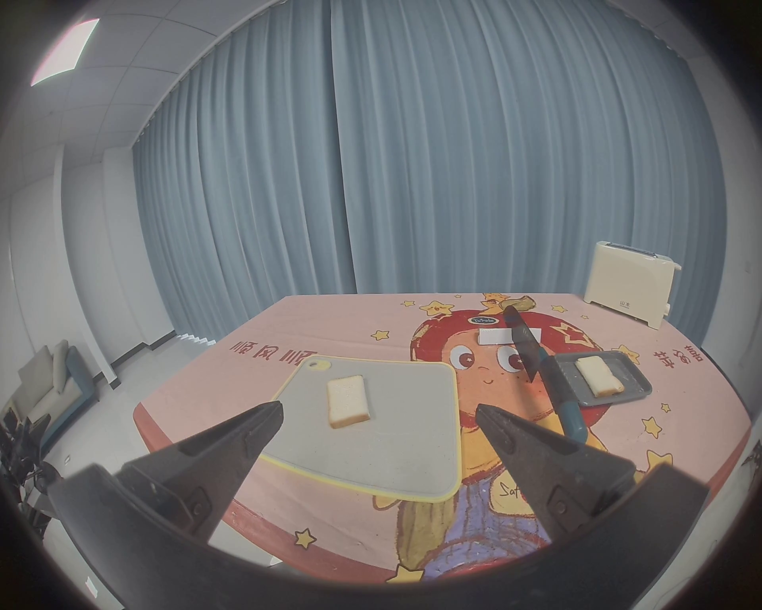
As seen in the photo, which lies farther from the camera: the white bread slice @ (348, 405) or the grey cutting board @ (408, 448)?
The white bread slice
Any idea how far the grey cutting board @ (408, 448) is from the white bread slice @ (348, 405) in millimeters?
91 mm
